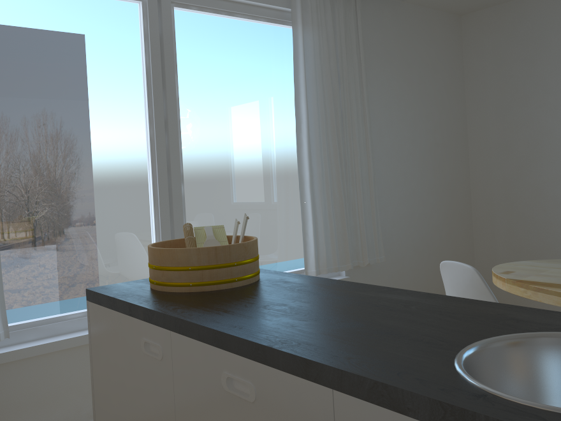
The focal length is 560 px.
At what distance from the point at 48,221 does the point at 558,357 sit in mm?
2545

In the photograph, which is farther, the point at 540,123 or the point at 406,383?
the point at 540,123

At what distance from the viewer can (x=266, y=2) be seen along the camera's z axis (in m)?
3.72

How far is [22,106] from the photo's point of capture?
2852 millimetres

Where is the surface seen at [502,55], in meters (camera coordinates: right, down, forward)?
(1.94, -1.35, 4.88)

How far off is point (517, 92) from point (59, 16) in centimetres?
371

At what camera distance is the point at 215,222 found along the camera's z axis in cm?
359

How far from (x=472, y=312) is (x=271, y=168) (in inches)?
104

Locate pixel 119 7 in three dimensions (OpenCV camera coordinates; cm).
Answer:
(-92, -116, 317)

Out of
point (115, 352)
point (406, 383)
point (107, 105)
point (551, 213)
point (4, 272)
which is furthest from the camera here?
point (551, 213)

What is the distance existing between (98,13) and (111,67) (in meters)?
0.30

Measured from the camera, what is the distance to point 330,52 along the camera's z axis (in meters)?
4.00

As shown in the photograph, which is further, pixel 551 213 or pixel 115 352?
pixel 551 213

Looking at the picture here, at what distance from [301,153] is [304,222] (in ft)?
1.57

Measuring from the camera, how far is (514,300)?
16.4ft

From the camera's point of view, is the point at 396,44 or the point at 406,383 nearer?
the point at 406,383

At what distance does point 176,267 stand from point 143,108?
1.75 m

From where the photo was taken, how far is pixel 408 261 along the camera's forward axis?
466 centimetres

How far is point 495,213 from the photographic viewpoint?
5074 mm

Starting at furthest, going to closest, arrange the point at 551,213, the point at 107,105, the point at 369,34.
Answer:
the point at 551,213
the point at 369,34
the point at 107,105

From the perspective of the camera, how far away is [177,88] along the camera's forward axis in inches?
134

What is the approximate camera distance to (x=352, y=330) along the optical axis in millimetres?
1235

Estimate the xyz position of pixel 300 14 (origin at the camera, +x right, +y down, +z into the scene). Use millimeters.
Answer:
(138, -1345, 3823)
